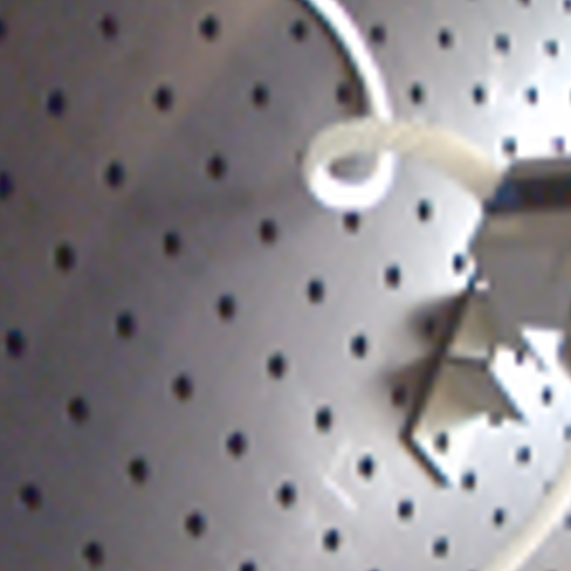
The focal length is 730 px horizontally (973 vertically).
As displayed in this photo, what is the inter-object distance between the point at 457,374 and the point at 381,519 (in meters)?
0.05

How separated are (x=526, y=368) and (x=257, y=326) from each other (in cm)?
13.8

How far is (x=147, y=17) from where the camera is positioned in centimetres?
22.2

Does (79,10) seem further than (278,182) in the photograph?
No

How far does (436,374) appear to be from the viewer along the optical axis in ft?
0.93

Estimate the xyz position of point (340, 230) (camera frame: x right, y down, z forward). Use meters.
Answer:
(0.020, -0.015, 0.260)

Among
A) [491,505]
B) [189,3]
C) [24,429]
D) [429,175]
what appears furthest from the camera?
[491,505]

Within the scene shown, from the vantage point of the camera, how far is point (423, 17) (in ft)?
0.91

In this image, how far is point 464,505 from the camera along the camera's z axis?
0.29 m

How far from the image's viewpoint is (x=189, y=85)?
0.754ft

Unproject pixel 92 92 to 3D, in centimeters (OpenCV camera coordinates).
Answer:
(-5.9, -4.4, 21.4)

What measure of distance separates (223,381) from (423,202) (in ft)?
0.35

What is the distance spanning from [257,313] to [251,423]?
1.11 inches

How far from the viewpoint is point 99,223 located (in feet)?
0.71

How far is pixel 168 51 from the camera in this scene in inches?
8.89

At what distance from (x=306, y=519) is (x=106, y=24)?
0.485 ft

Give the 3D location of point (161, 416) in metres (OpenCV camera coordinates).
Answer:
(-0.040, 0.031, 0.228)

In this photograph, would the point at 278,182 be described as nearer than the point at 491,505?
Yes

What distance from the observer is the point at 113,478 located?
22.0cm

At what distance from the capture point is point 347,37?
0.838 feet

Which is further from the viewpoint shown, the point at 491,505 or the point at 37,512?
the point at 491,505

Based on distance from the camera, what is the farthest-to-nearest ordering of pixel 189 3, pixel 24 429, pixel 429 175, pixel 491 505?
pixel 491 505, pixel 429 175, pixel 189 3, pixel 24 429

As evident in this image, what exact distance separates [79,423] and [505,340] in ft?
0.58
